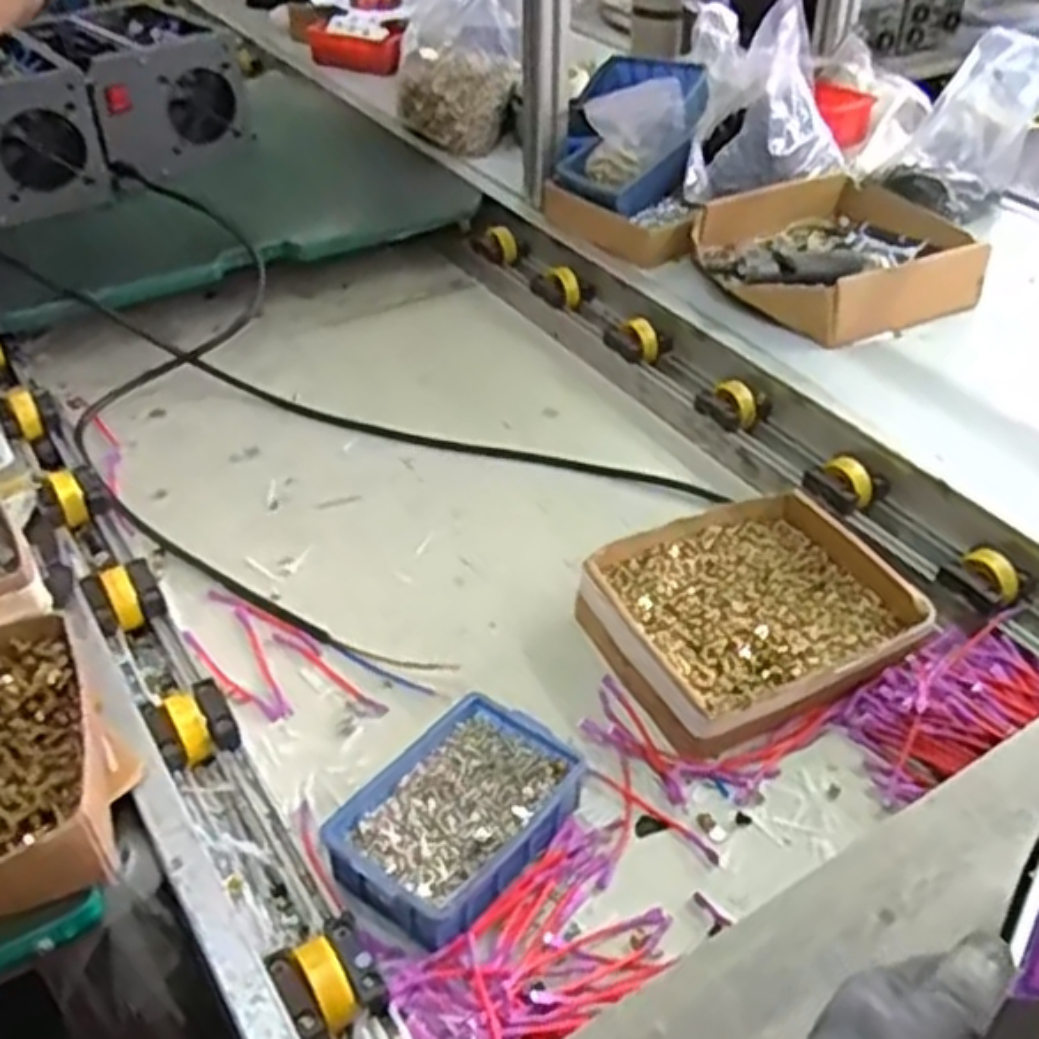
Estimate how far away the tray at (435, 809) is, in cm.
67.7
